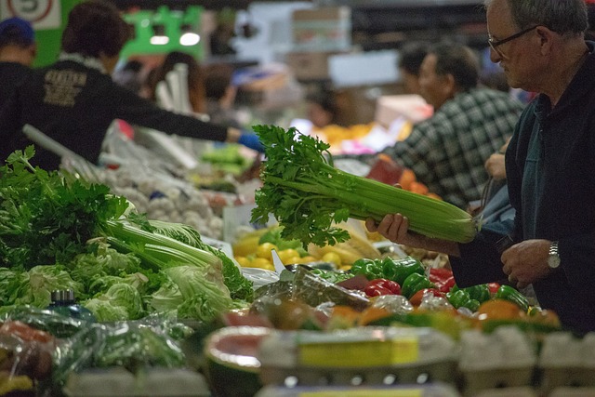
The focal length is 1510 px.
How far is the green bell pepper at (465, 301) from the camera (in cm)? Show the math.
Edges: (452, 291), (475, 311)
Actual span ≈ 13.0 cm
Span in pixels = √((475 - 452)² + (311 - 291)²) = 30 px
Distance = focal length · actual span / span in pixels = 1510 · 13.0 / 30 = 654.3 cm
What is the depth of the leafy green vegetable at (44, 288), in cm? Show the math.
Edges: (19, 289), (82, 287)
Actual span ≈ 25.7 cm
Span in pixels = √((82 - 19)² + (289 - 287)²) = 63 px
Distance = focal length · actual span / span in pixels = 1510 · 25.7 / 63 = 616.0 cm
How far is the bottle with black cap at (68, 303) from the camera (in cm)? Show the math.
Edges: (48, 306), (95, 319)
Actual span ≈ 17.6 cm
Span in pixels = √((95 - 48)² + (319 - 306)²) = 49 px
Distance = focal length · actual span / span in pixels = 1510 · 17.6 / 49 = 542.4 cm
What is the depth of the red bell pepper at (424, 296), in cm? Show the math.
Edges: (409, 302), (444, 292)
Actual span ≈ 15.2 cm
Span in pixels = √((444 - 409)² + (302 - 292)²) = 36 px
Distance = focal length · actual span / span in pixels = 1510 · 15.2 / 36 = 637.6 cm
